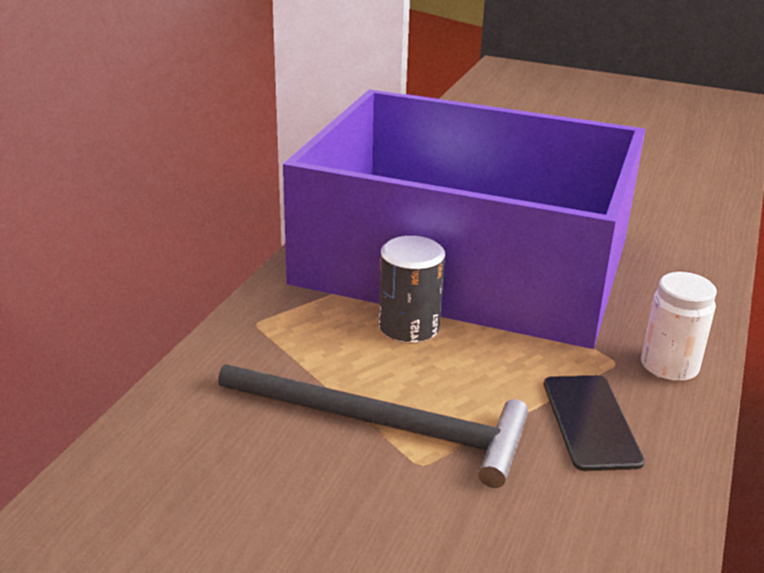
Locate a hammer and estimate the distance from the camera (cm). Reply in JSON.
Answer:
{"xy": [395, 416], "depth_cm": 94.4}

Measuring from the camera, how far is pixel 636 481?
900 mm

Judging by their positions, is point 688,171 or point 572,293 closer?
point 572,293

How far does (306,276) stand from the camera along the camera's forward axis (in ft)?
3.897

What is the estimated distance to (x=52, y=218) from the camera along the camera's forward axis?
2.975 m

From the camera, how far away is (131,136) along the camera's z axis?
3.589 meters

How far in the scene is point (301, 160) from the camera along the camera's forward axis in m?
1.141

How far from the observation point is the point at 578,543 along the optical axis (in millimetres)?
829

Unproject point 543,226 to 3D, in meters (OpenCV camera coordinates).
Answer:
(0.183, -0.067, 1.039)

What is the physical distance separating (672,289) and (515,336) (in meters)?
0.200

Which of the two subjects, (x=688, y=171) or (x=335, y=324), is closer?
(x=335, y=324)

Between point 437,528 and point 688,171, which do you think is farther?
point 688,171

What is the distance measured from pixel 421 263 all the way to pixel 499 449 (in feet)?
0.800

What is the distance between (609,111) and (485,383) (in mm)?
950

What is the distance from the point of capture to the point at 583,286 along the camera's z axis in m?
1.058

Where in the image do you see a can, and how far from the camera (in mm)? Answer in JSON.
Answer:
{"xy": [411, 288], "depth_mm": 1051}

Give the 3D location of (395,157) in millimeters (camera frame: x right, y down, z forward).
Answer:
(21, -195, 1387)

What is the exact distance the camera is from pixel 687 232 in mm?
1362

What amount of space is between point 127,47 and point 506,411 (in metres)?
4.110
